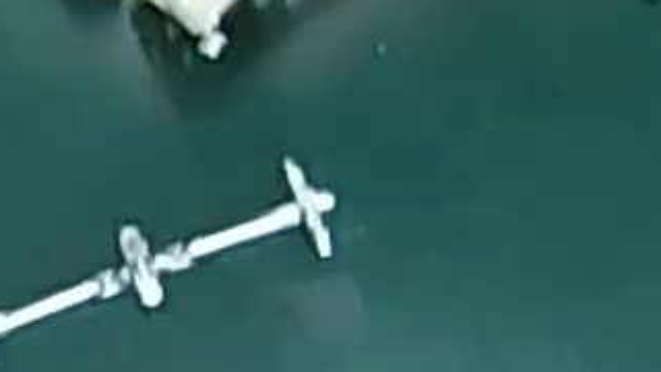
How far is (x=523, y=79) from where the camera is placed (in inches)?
10.97

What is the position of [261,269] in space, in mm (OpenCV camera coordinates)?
(-12, 15, 262)

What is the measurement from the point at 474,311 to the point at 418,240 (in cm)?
1.6

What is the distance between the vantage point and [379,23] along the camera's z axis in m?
0.285

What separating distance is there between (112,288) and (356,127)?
2.15 inches

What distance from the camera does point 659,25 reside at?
28.5 cm

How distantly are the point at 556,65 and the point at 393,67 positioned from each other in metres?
0.031

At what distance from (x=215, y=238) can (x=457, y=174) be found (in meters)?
0.046

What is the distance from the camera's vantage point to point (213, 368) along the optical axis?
10.09 inches

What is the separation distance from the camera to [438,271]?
0.263 m

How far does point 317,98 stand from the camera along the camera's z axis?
277mm

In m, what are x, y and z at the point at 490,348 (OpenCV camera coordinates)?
(0.028, 0.028, 0.258)

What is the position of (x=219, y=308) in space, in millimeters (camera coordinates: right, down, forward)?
(-20, 22, 260)

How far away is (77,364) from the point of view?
0.255 meters

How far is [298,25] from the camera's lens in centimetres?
28.9

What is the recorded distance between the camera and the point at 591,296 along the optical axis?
0.856 ft

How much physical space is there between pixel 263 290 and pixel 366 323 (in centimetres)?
1.9

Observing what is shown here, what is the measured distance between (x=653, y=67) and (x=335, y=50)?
0.060 metres
